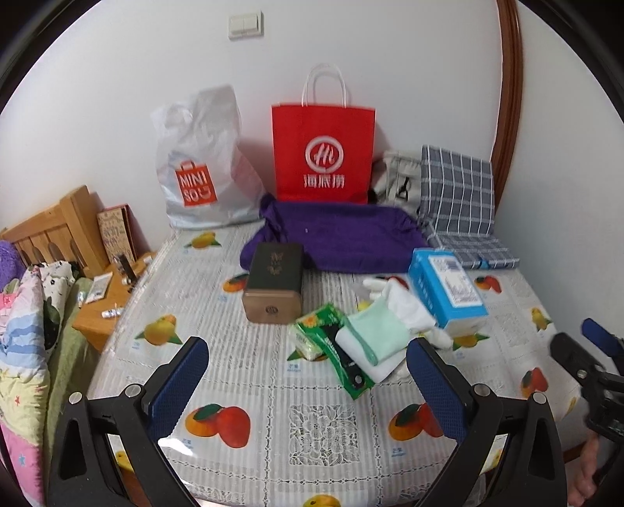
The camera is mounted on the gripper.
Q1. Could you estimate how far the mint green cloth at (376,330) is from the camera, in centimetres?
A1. 26.3 centimetres

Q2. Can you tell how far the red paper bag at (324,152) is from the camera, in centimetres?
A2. 49.0 centimetres

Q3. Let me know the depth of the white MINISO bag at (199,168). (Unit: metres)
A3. 0.413 metres

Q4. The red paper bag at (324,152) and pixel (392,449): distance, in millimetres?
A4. 551 millimetres

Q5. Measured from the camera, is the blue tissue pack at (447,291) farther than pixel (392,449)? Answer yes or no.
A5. Yes

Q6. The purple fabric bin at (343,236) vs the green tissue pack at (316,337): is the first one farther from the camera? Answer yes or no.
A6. Yes

